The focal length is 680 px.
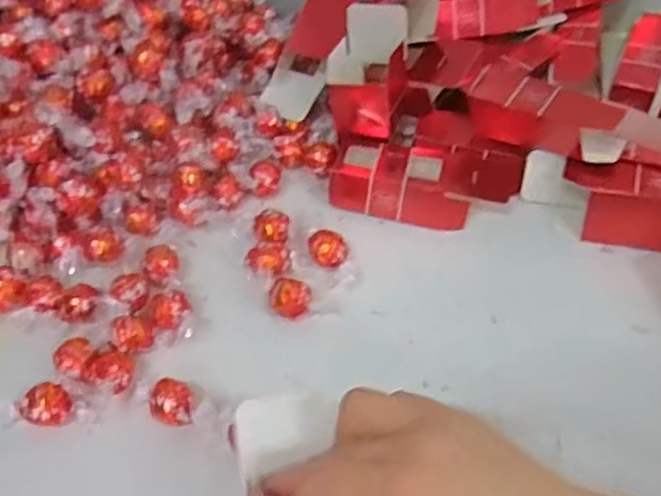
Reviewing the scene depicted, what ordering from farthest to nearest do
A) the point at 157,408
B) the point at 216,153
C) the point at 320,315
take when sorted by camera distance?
the point at 216,153, the point at 320,315, the point at 157,408

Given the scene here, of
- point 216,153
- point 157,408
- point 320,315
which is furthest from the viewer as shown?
point 216,153

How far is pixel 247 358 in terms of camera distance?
470mm

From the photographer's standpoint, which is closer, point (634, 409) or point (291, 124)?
point (634, 409)

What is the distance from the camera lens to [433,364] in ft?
1.53

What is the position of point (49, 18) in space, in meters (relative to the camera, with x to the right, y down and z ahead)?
(-0.239, -0.196, 0.577)

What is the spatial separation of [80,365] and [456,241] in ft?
0.96

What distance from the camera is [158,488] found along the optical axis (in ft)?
1.39

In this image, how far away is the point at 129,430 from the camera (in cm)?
44.4

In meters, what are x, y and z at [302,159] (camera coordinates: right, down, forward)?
(-0.024, -0.075, 0.576)

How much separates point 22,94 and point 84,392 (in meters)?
0.26

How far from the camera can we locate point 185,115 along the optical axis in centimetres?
55.3

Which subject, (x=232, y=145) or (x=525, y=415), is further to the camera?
(x=232, y=145)

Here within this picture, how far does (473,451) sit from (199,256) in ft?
1.07

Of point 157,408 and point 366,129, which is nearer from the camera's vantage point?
point 157,408

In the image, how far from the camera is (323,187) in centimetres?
56.8

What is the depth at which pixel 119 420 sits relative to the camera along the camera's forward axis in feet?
1.47

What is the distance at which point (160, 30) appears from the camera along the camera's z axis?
0.60 meters

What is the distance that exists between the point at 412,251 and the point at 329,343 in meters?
0.11

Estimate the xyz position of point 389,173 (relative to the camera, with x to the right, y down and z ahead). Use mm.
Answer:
(46, -59, 536)

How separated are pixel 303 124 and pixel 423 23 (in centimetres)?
13.4

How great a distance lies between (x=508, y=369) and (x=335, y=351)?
0.12m

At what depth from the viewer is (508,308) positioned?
494 mm
